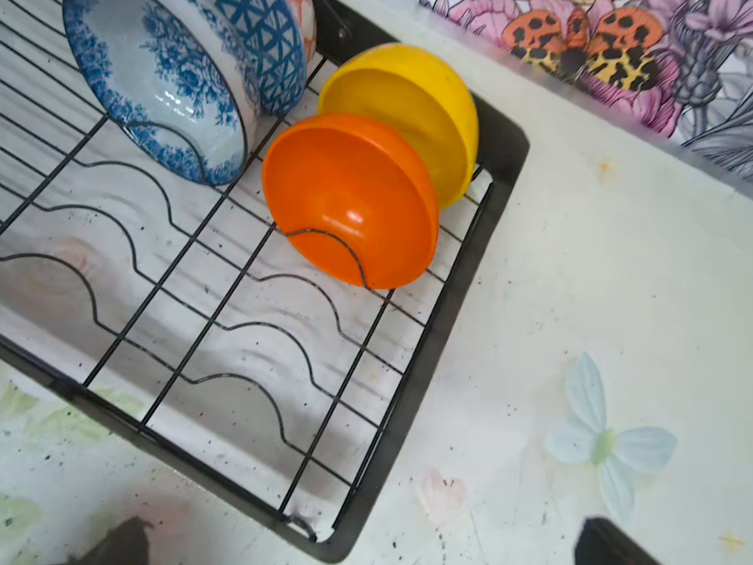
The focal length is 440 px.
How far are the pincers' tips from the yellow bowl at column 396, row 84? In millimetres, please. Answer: 241 millimetres
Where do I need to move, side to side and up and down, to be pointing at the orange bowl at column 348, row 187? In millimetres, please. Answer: left 7 millimetres and up 19 millimetres
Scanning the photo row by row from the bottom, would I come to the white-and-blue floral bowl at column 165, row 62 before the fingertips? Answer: no
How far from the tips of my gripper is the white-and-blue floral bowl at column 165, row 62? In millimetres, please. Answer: 300 millimetres
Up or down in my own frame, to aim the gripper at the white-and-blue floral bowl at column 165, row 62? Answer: up
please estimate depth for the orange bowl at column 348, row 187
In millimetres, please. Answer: 278 millimetres
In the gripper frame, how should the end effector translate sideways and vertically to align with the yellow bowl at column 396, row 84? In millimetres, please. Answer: right 23 millimetres and up 74 millimetres
